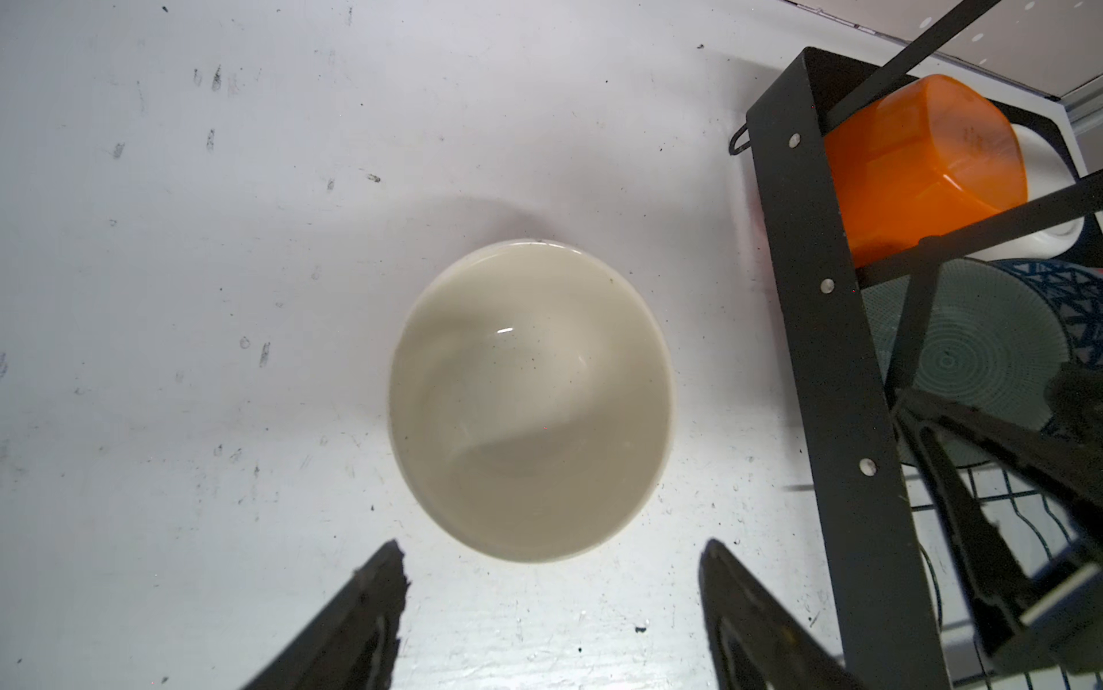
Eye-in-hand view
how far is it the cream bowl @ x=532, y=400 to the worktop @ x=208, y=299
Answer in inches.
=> About 6.7 inches, straight-line.
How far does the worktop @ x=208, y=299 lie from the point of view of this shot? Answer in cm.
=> Looks like 19.4 centimeters.
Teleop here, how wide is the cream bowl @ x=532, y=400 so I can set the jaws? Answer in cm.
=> Roughly 11.0 centimeters.
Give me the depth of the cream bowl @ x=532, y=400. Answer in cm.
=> 21.3 centimeters.
